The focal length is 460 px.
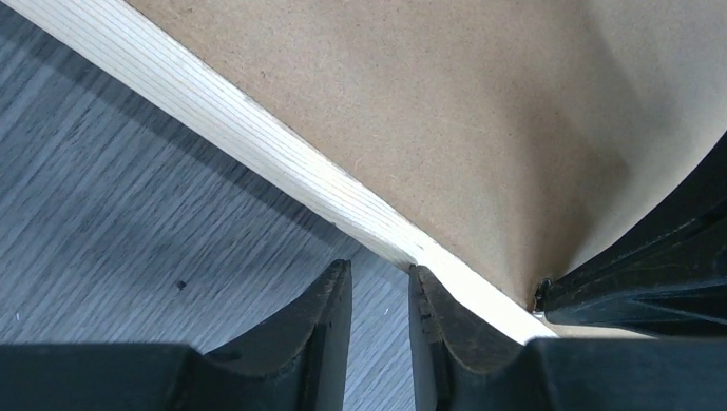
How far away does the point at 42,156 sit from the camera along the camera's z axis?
4.67 inches

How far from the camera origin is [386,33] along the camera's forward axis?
0.441ft

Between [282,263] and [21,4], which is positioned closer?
[21,4]

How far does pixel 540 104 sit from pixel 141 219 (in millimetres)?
136

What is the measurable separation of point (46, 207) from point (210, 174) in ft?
0.137

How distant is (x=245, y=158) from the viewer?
4.93 inches

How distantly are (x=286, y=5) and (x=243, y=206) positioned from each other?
0.059 metres

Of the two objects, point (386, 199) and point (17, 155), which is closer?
point (17, 155)

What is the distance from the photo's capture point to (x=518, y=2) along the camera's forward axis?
0.481 ft

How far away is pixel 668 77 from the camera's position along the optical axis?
0.181 metres

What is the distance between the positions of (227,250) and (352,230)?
0.040 m

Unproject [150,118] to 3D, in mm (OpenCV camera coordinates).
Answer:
(-57, -23, 125)

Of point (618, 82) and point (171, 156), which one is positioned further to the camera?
point (618, 82)

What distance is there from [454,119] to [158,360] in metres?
0.132

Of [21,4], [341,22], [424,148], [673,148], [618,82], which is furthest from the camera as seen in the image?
[673,148]

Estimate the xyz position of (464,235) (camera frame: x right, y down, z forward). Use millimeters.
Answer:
(38, 11, 167)

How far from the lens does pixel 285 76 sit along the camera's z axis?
0.418ft

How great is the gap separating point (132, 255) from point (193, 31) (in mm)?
66

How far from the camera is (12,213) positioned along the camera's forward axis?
120 mm

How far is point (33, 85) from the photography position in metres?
0.113

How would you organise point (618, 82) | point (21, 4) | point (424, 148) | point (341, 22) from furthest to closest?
point (618, 82) → point (424, 148) → point (341, 22) → point (21, 4)

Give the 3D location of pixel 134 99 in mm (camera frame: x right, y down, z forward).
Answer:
(-60, -28, 122)

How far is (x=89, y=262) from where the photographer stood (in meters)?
0.131
